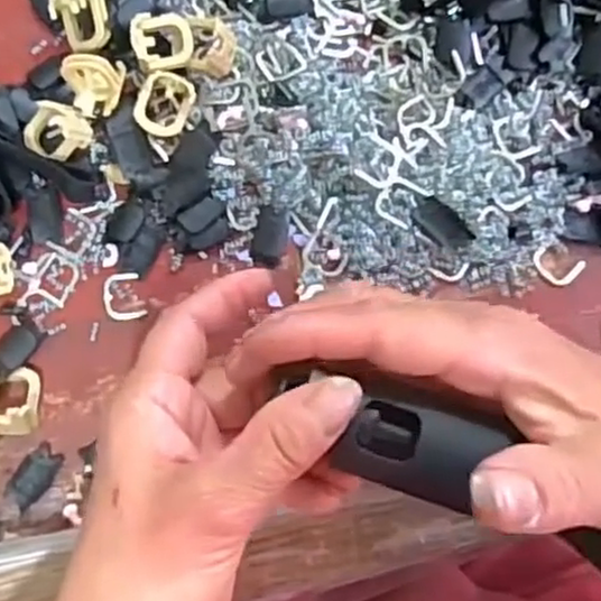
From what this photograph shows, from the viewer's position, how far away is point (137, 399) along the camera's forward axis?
228 mm

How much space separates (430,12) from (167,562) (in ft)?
0.802

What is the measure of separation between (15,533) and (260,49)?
8.71 inches

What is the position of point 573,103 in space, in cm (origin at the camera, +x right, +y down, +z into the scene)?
(11.5, -8.5, 33.6)

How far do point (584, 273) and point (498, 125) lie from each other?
0.235 ft

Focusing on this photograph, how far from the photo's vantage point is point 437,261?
322mm

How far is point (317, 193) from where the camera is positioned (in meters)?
0.316

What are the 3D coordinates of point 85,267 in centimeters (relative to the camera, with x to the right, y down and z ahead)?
(-8.9, -1.4, 30.8)

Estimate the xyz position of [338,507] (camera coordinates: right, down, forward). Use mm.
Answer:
(13, 78, 298)

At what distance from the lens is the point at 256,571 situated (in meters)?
0.293

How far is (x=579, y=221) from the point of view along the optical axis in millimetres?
331

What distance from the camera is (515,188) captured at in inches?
12.84

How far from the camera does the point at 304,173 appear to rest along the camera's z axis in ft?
1.029

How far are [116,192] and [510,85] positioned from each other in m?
0.174

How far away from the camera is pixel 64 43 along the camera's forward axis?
314mm

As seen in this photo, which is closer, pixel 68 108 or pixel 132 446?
pixel 132 446

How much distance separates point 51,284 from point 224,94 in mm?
105

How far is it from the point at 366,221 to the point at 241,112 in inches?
2.67

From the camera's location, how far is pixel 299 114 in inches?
12.27
